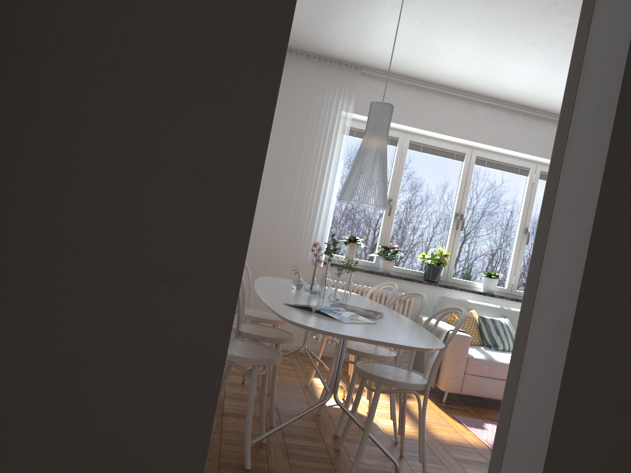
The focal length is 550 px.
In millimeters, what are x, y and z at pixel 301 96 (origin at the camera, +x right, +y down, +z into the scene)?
(-141, -1459, 5322)

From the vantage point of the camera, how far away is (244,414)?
333 centimetres

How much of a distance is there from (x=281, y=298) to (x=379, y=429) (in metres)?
1.21

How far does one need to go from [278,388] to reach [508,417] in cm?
331

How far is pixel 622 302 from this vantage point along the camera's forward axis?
29.7 inches

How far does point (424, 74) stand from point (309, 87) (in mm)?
1129

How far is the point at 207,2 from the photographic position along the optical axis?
0.66 meters

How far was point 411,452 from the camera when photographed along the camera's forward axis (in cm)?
324

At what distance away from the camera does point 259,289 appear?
10.7 ft

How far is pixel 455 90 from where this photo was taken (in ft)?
18.3

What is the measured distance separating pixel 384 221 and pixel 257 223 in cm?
137

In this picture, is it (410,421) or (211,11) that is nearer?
(211,11)

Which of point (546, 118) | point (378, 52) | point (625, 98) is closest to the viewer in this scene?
point (625, 98)

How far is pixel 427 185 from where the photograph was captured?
5.87 m

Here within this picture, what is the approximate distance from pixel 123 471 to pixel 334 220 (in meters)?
5.12

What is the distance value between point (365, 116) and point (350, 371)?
2.58 metres

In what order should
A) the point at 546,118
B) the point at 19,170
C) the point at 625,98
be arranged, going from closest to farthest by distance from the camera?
the point at 19,170 < the point at 625,98 < the point at 546,118

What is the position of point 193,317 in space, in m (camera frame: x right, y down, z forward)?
(-0.15, 0.09, 0.67)

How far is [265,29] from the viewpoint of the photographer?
2.21ft

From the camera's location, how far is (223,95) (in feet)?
2.20

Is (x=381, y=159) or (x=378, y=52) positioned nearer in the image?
(x=381, y=159)

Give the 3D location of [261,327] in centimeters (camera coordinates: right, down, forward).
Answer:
(-34, 52, 349)

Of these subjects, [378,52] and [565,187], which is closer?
[565,187]
